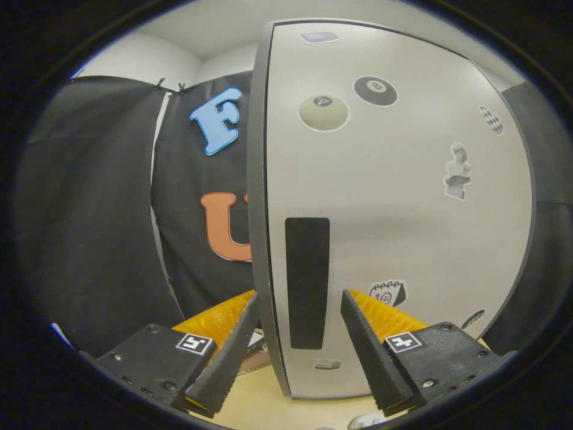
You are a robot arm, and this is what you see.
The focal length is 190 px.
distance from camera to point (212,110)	29 inches.
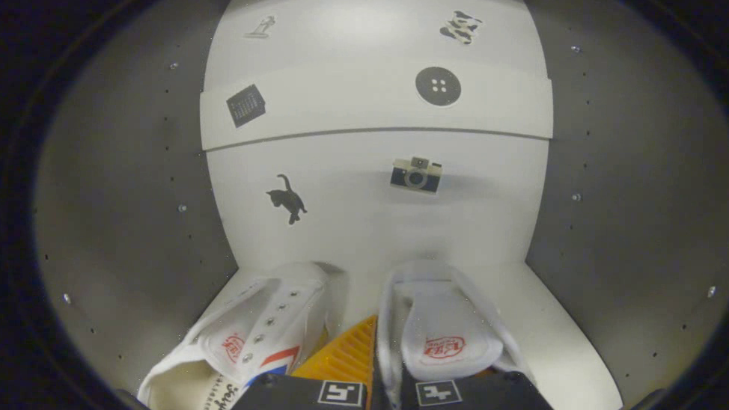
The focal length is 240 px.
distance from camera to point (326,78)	7 inches.
